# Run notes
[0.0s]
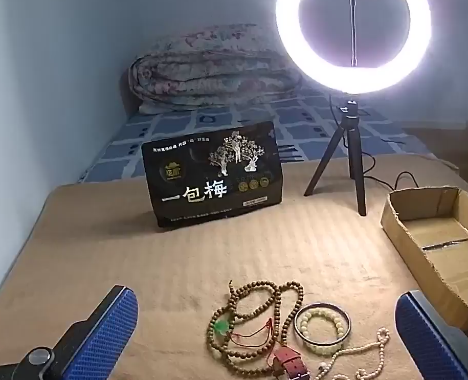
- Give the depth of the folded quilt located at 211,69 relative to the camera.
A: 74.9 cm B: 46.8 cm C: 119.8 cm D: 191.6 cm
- C
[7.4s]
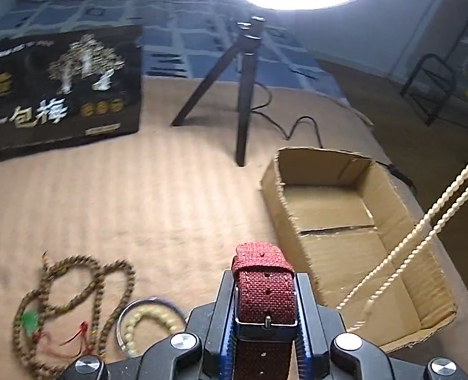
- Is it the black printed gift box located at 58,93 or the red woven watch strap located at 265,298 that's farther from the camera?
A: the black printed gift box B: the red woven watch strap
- A
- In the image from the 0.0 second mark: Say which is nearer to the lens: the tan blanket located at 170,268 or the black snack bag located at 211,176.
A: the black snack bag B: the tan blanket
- B
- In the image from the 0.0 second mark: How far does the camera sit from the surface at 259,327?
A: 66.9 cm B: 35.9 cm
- B
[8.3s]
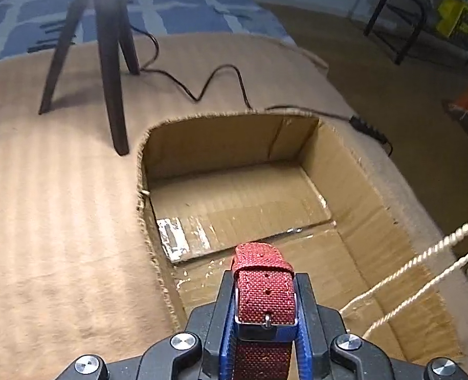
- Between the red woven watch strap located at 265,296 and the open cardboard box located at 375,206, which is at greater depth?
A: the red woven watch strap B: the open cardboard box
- B
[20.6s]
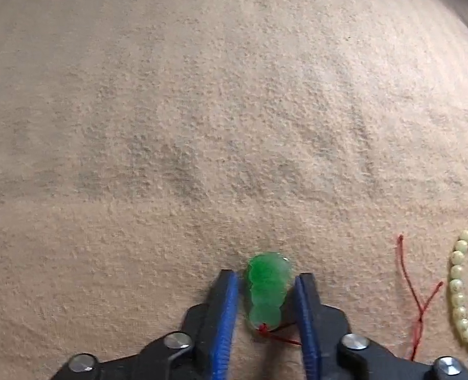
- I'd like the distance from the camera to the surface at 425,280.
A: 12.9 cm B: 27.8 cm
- A
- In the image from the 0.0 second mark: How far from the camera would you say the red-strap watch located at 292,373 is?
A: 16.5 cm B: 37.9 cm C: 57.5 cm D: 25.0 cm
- D
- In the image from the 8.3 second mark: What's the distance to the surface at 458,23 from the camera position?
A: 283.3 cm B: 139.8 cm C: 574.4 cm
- B
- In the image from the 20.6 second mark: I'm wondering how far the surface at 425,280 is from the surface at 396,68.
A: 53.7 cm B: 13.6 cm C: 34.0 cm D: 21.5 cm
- B
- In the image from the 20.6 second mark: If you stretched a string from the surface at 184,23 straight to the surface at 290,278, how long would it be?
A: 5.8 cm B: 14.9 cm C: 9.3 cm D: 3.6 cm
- B
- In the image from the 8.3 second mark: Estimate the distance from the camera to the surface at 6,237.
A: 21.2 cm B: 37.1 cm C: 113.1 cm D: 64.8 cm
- A
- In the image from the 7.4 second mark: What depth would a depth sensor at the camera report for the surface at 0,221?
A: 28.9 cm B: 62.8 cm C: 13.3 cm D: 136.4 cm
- A
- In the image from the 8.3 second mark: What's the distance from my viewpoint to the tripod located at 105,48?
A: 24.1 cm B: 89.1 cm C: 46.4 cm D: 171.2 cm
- A
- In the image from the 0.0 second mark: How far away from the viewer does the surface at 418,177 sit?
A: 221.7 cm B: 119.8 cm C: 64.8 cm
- C
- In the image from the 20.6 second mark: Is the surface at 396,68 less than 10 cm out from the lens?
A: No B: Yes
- A
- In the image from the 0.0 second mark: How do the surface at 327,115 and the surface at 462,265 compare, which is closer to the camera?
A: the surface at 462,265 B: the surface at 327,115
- A
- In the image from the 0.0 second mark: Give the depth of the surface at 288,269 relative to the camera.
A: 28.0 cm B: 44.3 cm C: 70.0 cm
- B
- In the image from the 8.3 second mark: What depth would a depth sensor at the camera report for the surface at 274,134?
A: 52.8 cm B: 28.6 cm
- B
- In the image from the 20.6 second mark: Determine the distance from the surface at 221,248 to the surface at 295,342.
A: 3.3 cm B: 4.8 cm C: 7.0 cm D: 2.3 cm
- B
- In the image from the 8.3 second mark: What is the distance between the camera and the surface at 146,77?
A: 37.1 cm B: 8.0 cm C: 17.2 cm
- A
